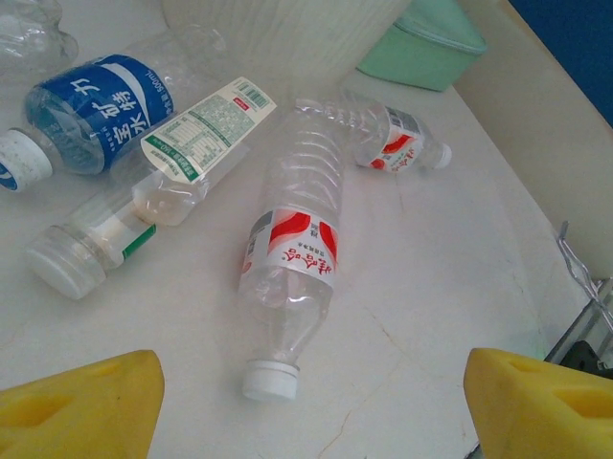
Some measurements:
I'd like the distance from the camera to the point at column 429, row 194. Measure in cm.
46.6 cm
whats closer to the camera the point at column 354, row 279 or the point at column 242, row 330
the point at column 242, row 330
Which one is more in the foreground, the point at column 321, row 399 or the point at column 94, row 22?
the point at column 321, row 399
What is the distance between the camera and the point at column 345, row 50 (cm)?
34.2 cm
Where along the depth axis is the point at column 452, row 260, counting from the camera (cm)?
42.7 cm
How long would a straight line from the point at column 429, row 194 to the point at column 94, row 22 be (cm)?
39.3 cm
